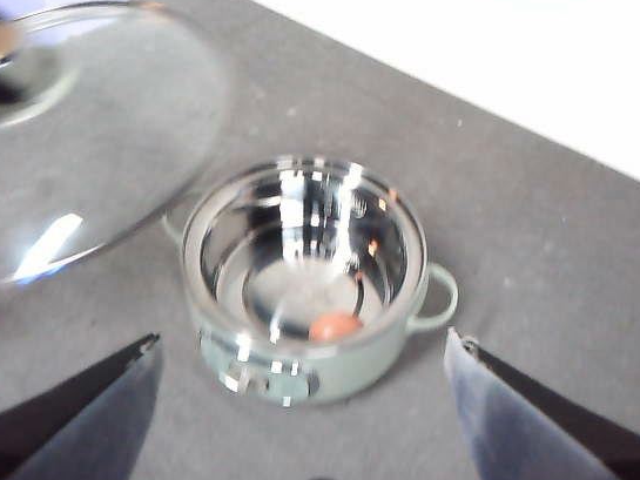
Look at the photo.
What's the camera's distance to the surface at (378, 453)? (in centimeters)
52.4 cm
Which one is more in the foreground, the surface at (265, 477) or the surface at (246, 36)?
the surface at (265, 477)
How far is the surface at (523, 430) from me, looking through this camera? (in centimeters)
9.7 cm
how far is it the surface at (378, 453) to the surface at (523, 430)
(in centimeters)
46.3 cm
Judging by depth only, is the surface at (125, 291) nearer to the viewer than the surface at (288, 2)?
yep
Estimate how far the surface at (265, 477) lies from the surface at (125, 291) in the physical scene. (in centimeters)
26.8 cm
